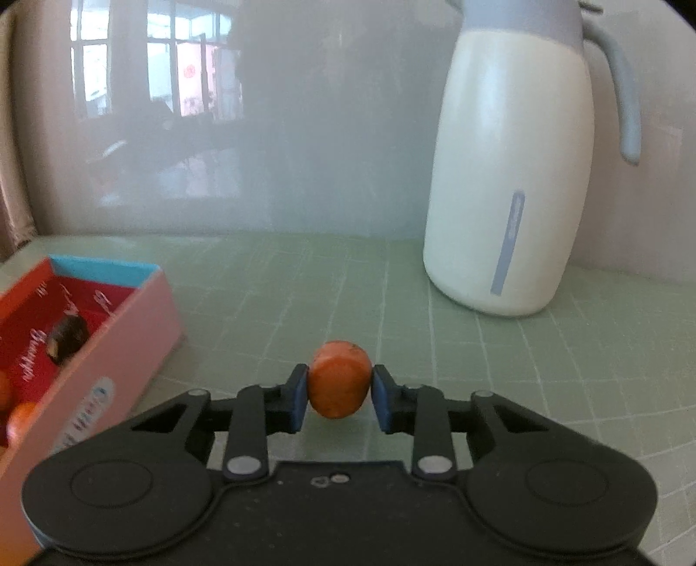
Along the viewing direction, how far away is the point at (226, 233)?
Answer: About 14.4 inches.
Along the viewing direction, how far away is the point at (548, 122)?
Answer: About 5.9 inches.
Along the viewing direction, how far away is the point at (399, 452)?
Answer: About 5.9 inches.
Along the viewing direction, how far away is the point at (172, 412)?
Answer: About 3.0 inches.
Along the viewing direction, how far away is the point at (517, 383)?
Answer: About 7.1 inches.
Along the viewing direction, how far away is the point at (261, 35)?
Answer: About 9.9 inches.
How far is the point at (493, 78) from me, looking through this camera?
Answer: About 6.1 inches.
